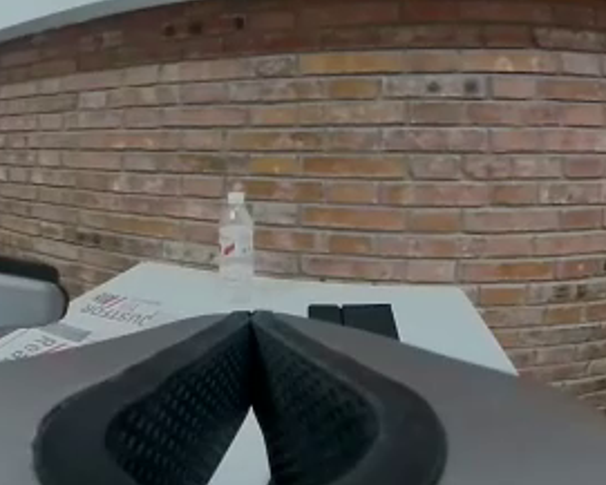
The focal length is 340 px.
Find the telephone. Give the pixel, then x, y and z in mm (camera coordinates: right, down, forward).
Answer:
(352, 314), at (69, 101, 495)

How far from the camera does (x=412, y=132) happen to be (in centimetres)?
71.8

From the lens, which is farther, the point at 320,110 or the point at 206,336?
the point at 320,110

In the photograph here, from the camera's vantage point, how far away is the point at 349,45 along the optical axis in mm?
679

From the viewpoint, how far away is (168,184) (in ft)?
2.735

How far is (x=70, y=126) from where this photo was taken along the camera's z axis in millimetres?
833

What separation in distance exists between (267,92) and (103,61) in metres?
0.513

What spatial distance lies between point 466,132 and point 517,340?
1.747 feet

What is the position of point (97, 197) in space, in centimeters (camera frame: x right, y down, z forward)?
(-60.2, -10.7, 88.1)

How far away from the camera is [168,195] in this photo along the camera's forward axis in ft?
2.762

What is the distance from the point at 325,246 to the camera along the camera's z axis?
0.817 metres

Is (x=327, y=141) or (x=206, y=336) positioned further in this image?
(x=327, y=141)

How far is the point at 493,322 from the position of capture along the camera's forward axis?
2.676 ft

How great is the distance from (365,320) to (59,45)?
3.713ft

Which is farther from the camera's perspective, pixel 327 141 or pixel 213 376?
pixel 327 141

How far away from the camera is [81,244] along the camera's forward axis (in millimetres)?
933

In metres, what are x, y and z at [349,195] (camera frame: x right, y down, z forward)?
(0.109, -0.104, 0.776)

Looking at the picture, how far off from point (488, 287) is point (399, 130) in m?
0.426
